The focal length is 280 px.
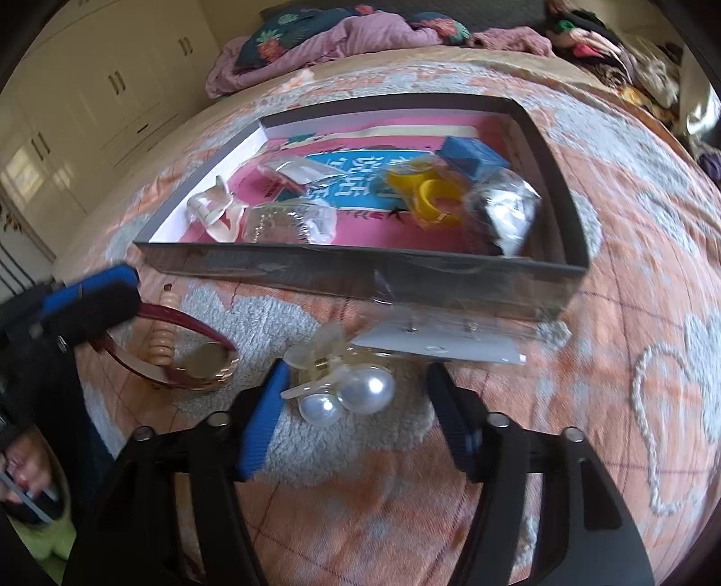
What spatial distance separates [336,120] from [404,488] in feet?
1.084

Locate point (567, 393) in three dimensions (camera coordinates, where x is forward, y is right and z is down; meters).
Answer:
(0.089, 0.090, 0.042)

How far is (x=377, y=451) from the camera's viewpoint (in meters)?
0.102

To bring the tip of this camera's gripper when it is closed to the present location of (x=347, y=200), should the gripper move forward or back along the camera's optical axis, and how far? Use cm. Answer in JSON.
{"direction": "forward", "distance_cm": 5.4}

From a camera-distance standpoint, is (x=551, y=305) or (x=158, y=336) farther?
(x=158, y=336)

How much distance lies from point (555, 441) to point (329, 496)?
0.293 ft

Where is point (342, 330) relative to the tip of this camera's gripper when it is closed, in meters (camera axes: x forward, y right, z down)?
(0.004, -0.009, -0.020)

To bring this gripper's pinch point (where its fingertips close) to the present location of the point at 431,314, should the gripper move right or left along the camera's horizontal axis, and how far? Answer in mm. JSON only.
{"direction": "right", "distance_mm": 33}

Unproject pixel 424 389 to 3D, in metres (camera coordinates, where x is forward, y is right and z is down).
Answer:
(0.112, 0.029, 0.040)

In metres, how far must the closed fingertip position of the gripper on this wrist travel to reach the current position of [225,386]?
0.075

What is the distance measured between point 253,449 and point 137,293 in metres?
0.071

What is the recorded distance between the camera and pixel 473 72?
411mm

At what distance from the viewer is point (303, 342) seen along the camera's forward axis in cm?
13.6

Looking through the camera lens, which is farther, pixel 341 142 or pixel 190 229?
pixel 341 142

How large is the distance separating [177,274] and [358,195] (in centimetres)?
15.9

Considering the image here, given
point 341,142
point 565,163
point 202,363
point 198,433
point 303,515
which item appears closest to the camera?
point 198,433

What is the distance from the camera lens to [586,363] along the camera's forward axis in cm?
9.1

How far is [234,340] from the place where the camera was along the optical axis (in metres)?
0.150

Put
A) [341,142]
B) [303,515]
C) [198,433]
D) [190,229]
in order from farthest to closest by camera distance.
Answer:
1. [341,142]
2. [190,229]
3. [303,515]
4. [198,433]

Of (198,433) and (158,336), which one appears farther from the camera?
(158,336)

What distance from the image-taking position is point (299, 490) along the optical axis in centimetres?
9.7

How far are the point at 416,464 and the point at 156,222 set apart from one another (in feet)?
0.869

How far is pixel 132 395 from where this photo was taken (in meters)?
0.142

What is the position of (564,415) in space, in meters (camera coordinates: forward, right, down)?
(0.084, 0.087, 0.050)

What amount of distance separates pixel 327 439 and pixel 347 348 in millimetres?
42

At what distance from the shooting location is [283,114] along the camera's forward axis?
0.278m

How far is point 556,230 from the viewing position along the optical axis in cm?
10.8
